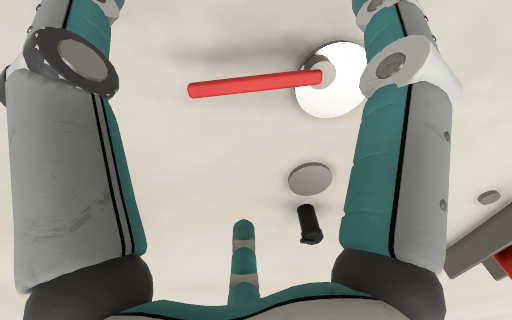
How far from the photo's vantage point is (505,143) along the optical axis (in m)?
0.36

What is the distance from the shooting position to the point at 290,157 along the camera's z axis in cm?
35.6

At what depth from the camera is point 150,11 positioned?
8.90 inches

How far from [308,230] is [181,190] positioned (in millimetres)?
219

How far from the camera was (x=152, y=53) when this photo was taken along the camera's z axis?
9.87 inches

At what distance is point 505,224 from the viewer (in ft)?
1.52

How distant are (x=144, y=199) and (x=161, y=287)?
37.1 centimetres

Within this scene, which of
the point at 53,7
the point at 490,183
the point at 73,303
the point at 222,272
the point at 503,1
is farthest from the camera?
the point at 222,272

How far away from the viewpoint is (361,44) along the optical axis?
0.836 ft

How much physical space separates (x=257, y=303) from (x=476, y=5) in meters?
0.34

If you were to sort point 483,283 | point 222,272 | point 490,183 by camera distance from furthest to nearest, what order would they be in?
point 483,283
point 222,272
point 490,183

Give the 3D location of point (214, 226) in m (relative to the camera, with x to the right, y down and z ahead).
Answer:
(-0.081, 0.130, 0.465)

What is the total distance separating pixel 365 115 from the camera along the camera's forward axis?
60mm

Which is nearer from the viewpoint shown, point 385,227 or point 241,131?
point 385,227

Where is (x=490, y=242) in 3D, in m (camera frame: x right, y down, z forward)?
(0.479, 0.169, 0.485)

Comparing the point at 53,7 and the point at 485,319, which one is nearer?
the point at 53,7

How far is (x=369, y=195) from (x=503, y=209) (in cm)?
63.6

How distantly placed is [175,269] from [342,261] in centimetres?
62.1

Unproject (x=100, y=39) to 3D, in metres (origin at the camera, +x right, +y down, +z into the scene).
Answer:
(-0.042, -0.033, 0.064)

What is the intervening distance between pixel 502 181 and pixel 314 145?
36.1 centimetres

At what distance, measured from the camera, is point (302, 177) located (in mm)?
374

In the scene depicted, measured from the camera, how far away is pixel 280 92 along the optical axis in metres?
0.29

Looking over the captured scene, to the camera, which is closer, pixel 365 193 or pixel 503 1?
pixel 365 193
